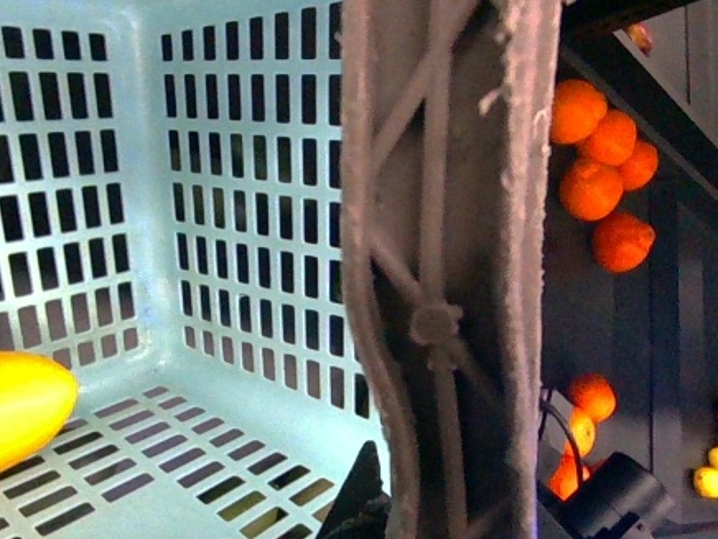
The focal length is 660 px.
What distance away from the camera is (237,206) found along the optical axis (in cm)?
31.3

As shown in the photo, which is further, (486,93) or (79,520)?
(79,520)

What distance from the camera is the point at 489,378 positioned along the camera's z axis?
0.217ft

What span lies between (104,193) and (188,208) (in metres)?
0.041

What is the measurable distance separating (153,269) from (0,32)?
0.128 metres

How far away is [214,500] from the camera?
275 mm

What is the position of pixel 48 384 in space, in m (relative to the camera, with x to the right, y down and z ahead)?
(-0.131, 0.049, 0.274)

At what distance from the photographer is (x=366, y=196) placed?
0.065 metres

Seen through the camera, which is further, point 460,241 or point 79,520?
point 79,520

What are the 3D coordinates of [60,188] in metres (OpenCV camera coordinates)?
(-0.139, -0.037, 0.311)

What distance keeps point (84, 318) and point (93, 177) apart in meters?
0.070

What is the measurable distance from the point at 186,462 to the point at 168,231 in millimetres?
121

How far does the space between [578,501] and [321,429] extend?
22.7 centimetres

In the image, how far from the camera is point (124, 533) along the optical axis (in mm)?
254

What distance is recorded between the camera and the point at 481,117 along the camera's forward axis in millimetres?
64

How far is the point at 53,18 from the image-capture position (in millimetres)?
298

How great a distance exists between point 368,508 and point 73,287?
11.04 inches

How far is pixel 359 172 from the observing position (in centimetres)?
6.5

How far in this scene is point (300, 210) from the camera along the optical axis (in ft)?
0.947

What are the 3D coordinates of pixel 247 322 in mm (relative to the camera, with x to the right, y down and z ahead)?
(-55, 27, 328)

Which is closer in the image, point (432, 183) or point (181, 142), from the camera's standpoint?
point (432, 183)
